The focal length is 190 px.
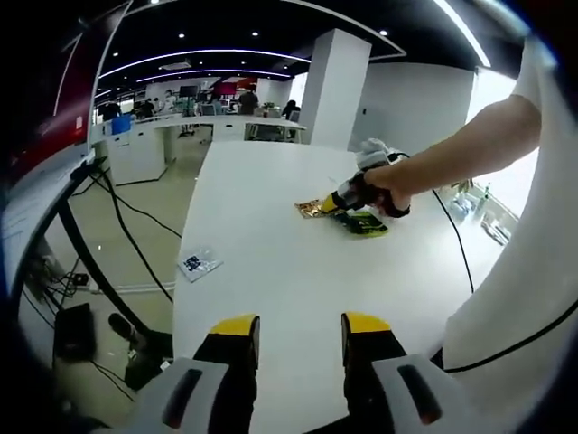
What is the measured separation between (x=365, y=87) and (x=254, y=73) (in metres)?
3.94

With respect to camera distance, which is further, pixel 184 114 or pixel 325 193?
pixel 184 114

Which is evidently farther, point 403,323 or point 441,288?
point 441,288

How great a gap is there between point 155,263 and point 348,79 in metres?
3.27

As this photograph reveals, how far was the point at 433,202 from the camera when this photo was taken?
2.450ft

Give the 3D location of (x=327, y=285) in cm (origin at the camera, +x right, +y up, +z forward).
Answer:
(4.4, -8.3, 27.4)

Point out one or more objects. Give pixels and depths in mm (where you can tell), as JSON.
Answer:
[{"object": "white table", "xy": [271, 271], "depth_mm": 280}, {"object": "green pouch", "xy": [361, 222], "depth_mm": 431}, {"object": "gold sachet", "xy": [310, 208], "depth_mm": 451}, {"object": "small blue-and-clear packet", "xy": [199, 263]}]

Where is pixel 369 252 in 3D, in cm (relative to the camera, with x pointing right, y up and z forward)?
(14.1, -4.5, 35.4)

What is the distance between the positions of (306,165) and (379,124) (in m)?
3.03

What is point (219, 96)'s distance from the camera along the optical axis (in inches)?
135.00

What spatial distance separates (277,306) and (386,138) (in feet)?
11.25

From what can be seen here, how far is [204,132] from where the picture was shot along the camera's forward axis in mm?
4276

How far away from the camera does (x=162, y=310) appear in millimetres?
816

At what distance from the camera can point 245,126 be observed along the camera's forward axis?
1992mm

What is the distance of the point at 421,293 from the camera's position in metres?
0.28

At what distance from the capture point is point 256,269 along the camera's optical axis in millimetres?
276

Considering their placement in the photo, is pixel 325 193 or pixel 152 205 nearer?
pixel 325 193

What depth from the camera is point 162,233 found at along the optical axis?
1.29m
